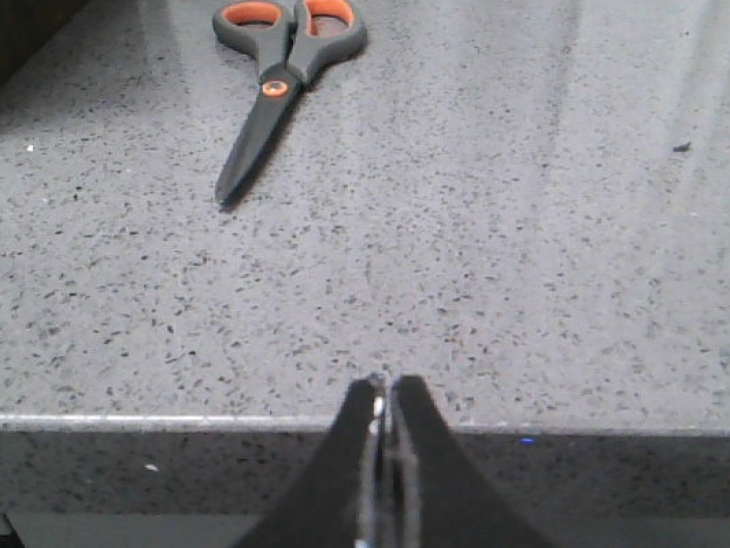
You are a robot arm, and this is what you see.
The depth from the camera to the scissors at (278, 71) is 302 mm.
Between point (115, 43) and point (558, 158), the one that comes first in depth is point (558, 158).
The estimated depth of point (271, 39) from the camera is 324 mm.
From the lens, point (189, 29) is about 363 mm away.
